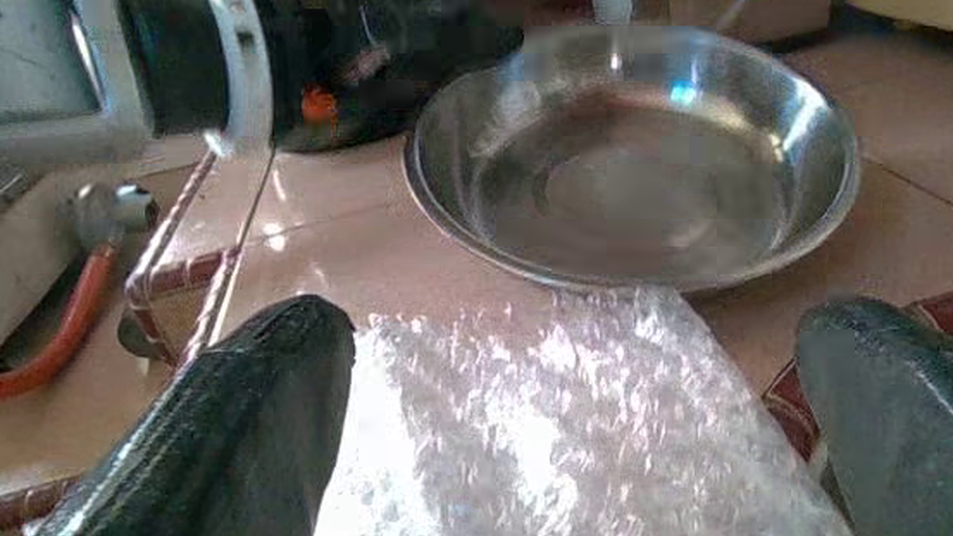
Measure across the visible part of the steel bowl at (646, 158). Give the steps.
Physical size ≈ 15.8 cm
Edges: (408, 151), (859, 165)
Size in the image = √((859 - 408)² + (165 - 151)²) = 451 px
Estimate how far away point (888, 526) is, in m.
0.078
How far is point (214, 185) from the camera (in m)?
0.452
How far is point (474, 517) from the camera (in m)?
0.136
